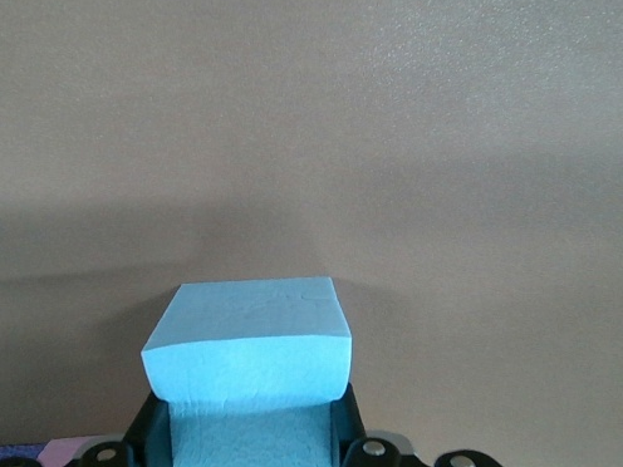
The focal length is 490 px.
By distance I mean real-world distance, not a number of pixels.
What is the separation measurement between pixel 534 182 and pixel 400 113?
6.0 centimetres

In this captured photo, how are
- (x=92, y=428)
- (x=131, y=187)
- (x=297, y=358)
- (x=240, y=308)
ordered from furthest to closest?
(x=92, y=428) → (x=131, y=187) → (x=240, y=308) → (x=297, y=358)

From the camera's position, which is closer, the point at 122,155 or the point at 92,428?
the point at 122,155

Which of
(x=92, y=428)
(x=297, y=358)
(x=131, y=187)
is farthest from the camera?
(x=92, y=428)

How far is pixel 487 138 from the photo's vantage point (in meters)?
0.189

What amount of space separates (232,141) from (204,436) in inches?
3.97

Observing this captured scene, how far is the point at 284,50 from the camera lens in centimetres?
17.5

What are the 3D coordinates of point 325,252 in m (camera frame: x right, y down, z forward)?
(0.005, 0.008, 0.192)

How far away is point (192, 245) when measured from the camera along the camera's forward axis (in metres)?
0.185

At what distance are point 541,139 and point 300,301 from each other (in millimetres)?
112

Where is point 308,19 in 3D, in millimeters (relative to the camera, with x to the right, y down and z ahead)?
(-1, -77, 174)

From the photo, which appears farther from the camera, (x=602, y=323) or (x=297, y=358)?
(x=602, y=323)

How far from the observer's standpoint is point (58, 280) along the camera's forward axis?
186 mm

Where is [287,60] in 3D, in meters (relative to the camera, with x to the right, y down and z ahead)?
(-0.009, -0.063, 0.175)

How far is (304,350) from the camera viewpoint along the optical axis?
0.442 ft

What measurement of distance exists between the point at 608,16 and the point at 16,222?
0.235 m

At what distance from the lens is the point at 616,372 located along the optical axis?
0.211 metres

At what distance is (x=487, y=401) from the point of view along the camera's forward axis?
211 millimetres

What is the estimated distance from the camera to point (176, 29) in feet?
0.553

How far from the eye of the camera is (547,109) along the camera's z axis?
188mm

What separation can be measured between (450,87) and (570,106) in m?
0.047

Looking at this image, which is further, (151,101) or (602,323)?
(602,323)

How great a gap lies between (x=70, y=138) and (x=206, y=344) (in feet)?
0.322
